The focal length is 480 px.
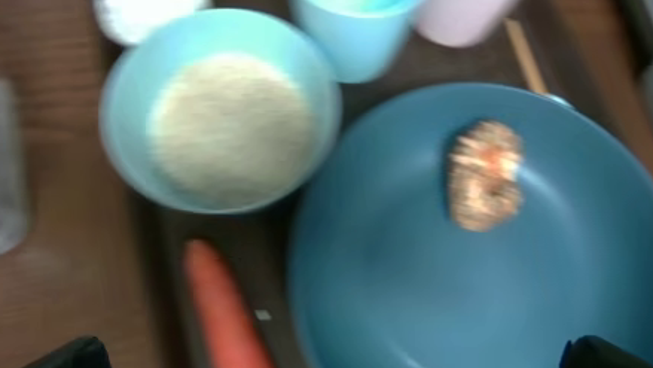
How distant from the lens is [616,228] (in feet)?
0.872

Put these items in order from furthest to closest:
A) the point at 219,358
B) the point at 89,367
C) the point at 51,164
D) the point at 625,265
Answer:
1. the point at 51,164
2. the point at 625,265
3. the point at 219,358
4. the point at 89,367

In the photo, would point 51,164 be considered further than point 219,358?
Yes

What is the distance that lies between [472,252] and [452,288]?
0.025 metres

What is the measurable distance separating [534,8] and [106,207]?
315 mm

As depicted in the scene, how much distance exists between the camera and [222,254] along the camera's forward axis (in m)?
0.277

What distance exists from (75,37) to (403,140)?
22.7cm

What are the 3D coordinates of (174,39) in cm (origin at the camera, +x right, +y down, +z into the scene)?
(-8.6, -8.2, 27.6)

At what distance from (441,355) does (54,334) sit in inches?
8.26

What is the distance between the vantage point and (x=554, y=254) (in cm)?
28.2

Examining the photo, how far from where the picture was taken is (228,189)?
280 millimetres

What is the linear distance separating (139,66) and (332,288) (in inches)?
6.33

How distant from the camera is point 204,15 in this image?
272 millimetres

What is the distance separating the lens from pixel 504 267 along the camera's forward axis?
0.278 metres

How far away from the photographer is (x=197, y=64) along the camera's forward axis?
29.5 centimetres

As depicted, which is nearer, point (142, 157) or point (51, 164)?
point (142, 157)

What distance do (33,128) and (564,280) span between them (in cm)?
33.2

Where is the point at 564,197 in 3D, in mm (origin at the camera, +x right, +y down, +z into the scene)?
(142, 8, 283)

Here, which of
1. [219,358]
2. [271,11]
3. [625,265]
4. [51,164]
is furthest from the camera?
[271,11]

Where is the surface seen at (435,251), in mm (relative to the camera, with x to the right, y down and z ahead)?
(63, 39, 280)

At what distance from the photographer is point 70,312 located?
0.870ft

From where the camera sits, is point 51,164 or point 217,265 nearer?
point 217,265

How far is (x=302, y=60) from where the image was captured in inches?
10.97
